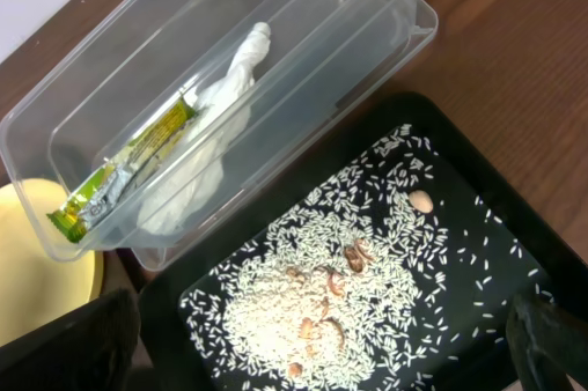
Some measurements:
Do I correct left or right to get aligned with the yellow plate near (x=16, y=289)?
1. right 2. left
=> 2
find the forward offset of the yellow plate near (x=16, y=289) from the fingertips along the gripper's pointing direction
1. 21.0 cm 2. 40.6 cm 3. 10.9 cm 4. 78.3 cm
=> 1
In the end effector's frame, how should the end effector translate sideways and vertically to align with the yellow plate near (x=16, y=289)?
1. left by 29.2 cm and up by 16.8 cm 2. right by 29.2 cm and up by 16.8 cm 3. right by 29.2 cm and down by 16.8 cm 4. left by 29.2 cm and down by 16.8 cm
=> 4
